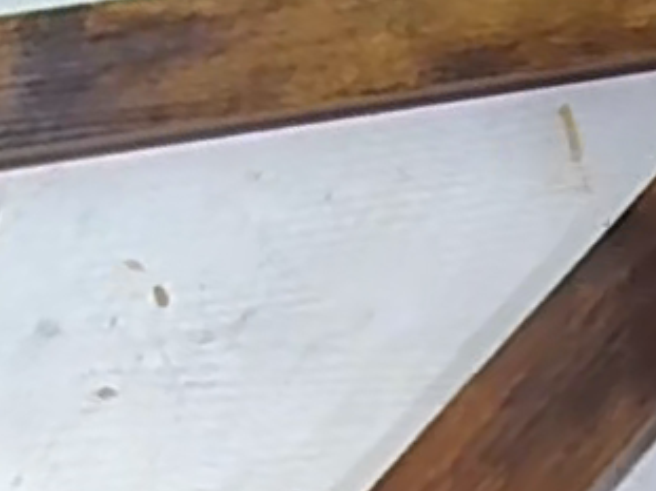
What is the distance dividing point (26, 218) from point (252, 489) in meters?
0.13

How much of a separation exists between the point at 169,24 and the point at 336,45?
0.197 feet

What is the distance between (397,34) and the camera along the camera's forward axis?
48.1 cm

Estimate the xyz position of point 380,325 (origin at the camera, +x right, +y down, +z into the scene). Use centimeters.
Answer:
(1.8, 2.7, 46.8)

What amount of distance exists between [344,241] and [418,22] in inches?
3.25

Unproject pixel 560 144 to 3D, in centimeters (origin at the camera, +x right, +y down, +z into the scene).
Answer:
(8.3, -3.6, 48.3)

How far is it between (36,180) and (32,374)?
6.9cm

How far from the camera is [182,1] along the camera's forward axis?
0.49 m

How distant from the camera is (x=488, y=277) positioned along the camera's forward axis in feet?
1.55

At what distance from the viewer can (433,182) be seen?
0.48 meters

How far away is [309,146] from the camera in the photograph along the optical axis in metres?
0.49

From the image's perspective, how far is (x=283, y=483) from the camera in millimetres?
456

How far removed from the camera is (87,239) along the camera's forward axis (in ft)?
1.59

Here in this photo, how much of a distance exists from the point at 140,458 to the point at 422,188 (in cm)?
13.4

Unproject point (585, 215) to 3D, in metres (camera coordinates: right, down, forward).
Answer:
(0.091, -0.010, 0.477)

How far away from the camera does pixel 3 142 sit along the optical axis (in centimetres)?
48.6

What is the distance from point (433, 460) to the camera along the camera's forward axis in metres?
0.44

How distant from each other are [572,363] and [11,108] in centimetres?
21.4
